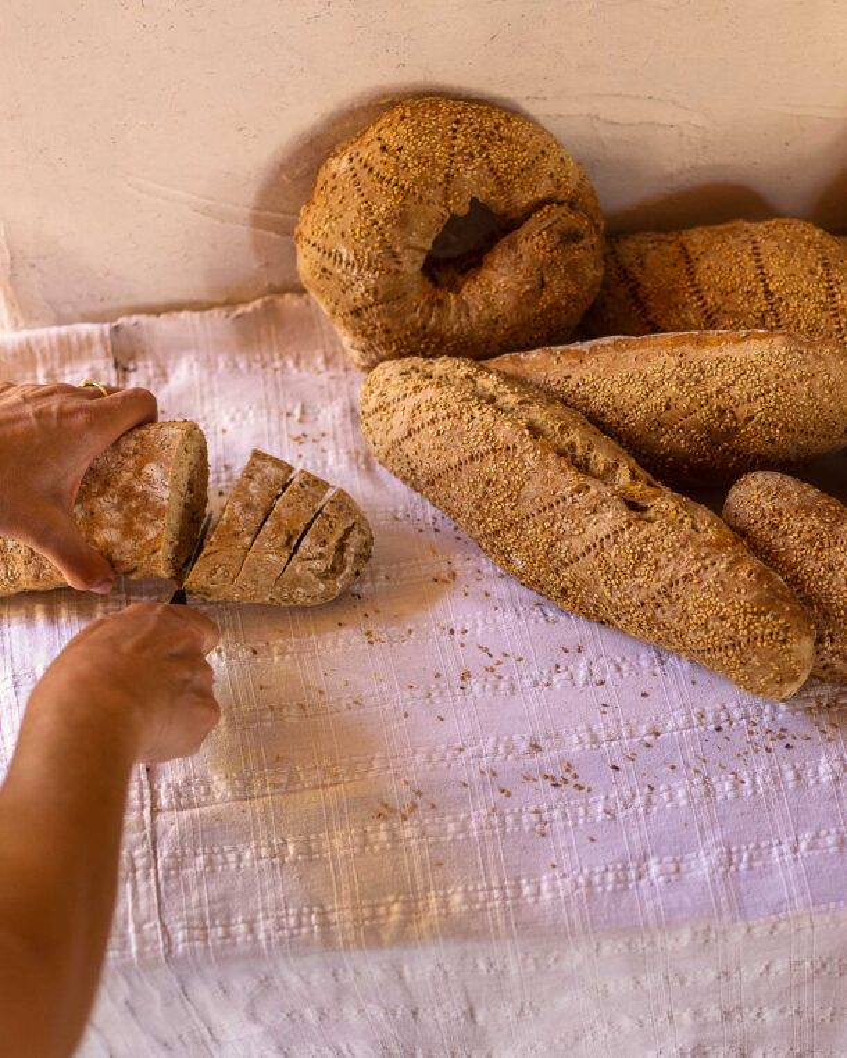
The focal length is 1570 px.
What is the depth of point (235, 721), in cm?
98.4
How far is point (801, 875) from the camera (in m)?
0.939
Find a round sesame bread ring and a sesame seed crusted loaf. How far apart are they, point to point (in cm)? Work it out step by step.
Round sesame bread ring: pixel (414, 222), depth ≈ 102.6 cm
Sesame seed crusted loaf: pixel (582, 521), depth ≈ 96.3 cm
Difference in the image plane ≈ 22.1 cm
Depth difference = 102.6 − 96.3 = 6.3 cm
Total distance = √(difference in the image plane² + depth difference²) = √(22.1² + 6.3²) = 23.0 cm
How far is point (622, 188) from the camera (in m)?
1.138
